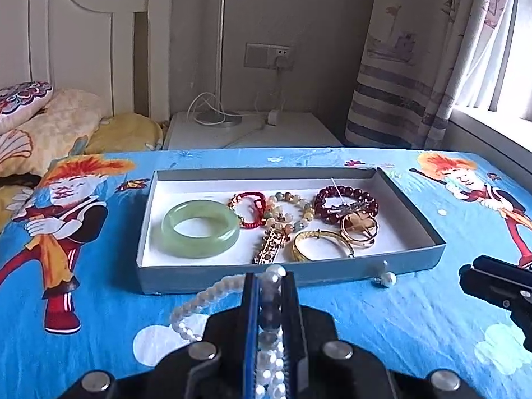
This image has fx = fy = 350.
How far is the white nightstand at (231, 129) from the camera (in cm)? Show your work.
Physical span ≈ 51.6 cm
Opposite edges: (168, 131), (326, 128)
Span in pixels = √((326 - 168)² + (131 - 128)²) = 158 px
Distance from the camera = focal length × physical span / span in pixels = 350 × 51.6 / 158 = 114.3 cm
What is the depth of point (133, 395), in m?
0.06
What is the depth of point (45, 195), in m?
0.38
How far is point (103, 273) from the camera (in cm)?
28.7
